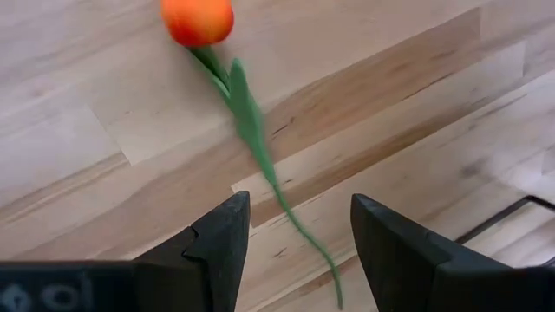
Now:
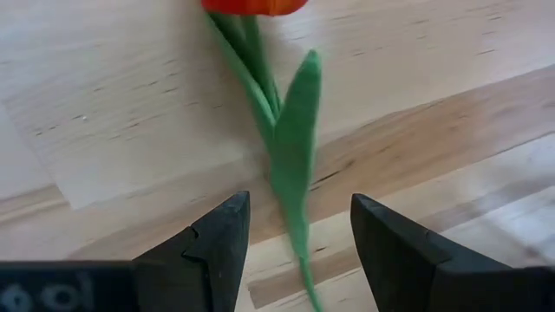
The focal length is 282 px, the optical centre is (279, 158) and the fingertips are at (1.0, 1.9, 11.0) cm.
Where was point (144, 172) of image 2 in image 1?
[167, 139]
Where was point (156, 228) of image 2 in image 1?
[179, 174]
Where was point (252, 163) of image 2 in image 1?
[228, 126]
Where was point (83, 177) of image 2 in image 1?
[135, 145]
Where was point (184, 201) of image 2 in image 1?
[192, 155]
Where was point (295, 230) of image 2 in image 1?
[266, 169]
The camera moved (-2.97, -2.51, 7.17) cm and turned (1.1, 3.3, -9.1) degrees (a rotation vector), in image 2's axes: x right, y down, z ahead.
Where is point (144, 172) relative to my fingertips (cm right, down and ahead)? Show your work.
Match in image 1: (167, 139)
Lens distortion: small
Without the rotation = (167, 139) rotated by (-1.1, -3.3, 9.1) degrees = (152, 125)
Parallax in y = 125 - 172 = -47 px
Pixels from centre = 125 - 158 = -33 px
Depth = (focal length × move down - pixels from centre × move ahead) / parallax = (282 × (-2.51) - (-33) × 7.17) / (-47) = (-707.82 - (-236.61)) / (-47) = -471.21 / (-47) = 10.0 cm
Right of the camera = (x - centre x) × depth / focal length = (144 - 279) × 10.0 / 282 = -4.8 cm
Down from the camera = (y - centre y) × depth / focal length = (172 - 158) × 10.0 / 282 = 0.5 cm
Offset = (right, down, depth) - fingertips = (-4.8, 0.5, 10.0) - (1.0, 1.9, 11.0) = (-5.8, -1.4, -1.0) cm
Between the fingers? no
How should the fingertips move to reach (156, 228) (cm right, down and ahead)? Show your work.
Match in image 1: (179, 174)
Lens distortion: small
Without the rotation = (179, 174) rotated by (-1.1, -3.3, 9.1) degrees = (159, 162)
Parallax in y = 162 - 228 = -66 px
Pixels from centre = 162 - 158 = 4 px
Depth = (focal length × move down - pixels from centre × move ahead) / parallax = (282 × (-2.51) - 4 × 7.17) / (-66) = (-707.82 - 28.68) / (-66) = -736.5 / (-66) = 11.2 cm
Right of the camera = (x - centre x) × depth / focal length = (156 - 279) × 11.2 / 282 = -4.9 cm
Down from the camera = (y - centre y) × depth / focal length = (228 - 158) × 11.2 / 282 = 2.8 cm
Offset = (right, down, depth) - fingertips = (-4.9, 2.8, 11.2) - (1.0, 1.9, 11.0) = (-5.9, 0.9, 0.2) cm
Between the fingers? no
